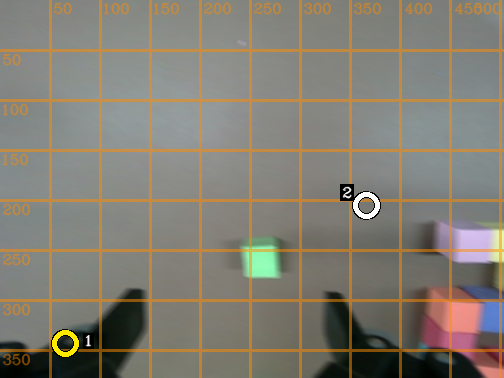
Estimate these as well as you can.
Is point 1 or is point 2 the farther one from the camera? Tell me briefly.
It would be point 2.
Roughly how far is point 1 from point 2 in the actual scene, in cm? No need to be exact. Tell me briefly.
56 cm
